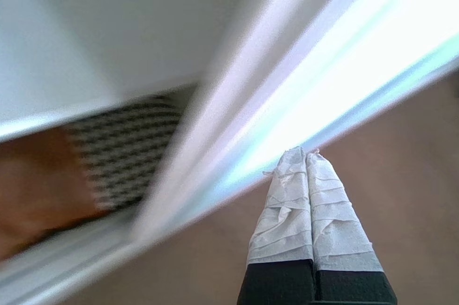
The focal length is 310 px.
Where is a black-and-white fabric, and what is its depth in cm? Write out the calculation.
Position in the image: (122, 137)
Opposite edges: (86, 169), (172, 135)
Apparent size = √((172 - 86)² + (169 - 135)²) = 92 px
True size ≈ 17.7 cm
Depth = focal length · true size / apparent size = 310 · 17.7 / 92 = 59.6 cm
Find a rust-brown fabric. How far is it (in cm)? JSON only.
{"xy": [32, 191], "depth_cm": 48.8}
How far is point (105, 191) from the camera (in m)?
0.557
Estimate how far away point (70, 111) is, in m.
0.262
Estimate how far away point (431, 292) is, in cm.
118.9
